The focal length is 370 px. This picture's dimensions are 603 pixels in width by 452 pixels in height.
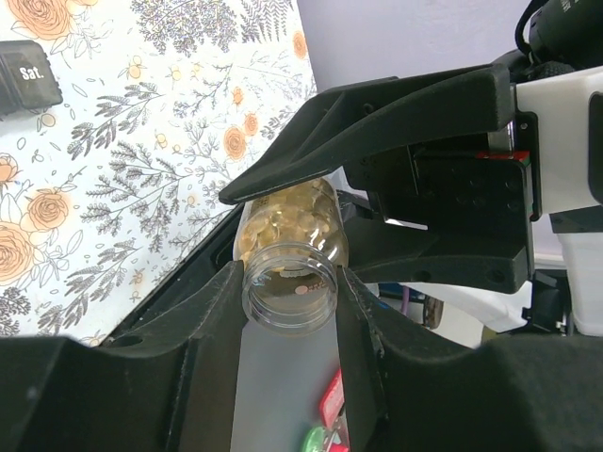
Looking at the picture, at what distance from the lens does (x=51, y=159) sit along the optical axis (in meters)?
0.265

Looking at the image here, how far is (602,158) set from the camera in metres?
0.124

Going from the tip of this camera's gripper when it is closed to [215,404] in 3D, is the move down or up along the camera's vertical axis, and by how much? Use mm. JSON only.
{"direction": "down", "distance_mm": 22}

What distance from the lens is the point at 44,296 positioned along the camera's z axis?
0.267 meters

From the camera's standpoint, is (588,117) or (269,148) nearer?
(588,117)

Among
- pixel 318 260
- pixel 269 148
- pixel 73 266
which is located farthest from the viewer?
pixel 73 266

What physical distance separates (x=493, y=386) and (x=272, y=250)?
0.340ft

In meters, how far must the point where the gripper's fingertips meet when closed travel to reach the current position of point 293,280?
0.018

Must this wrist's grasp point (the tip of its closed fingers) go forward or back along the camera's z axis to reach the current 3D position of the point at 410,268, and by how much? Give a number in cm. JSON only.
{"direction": "forward", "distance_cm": 3.1}

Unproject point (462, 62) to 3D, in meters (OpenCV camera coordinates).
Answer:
(0.239, -0.238, 0.521)

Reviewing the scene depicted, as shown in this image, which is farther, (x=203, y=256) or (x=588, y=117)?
(x=203, y=256)

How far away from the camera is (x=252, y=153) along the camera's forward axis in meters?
0.468

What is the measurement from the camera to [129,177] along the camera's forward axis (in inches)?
12.60

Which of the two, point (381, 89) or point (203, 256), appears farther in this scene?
point (203, 256)

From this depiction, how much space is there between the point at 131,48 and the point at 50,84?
0.318 ft

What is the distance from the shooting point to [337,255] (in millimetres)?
151

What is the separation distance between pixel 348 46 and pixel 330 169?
1.630 ft

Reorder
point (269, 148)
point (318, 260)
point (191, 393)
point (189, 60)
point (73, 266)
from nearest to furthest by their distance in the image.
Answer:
point (191, 393) < point (318, 260) < point (269, 148) < point (73, 266) < point (189, 60)

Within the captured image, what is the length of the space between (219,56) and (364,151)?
317mm

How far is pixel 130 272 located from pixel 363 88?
259 millimetres

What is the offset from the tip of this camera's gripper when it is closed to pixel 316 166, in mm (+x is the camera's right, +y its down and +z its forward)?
(11, -45, 7)

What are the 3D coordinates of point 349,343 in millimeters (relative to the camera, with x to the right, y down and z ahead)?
(15, 30, 99)

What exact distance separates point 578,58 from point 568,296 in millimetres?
317

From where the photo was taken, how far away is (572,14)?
0.548 feet

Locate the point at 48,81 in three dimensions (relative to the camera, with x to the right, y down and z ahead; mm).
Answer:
(-160, -97, 238)

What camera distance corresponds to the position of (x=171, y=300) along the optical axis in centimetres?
37.2

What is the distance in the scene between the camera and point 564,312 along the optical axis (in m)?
0.388
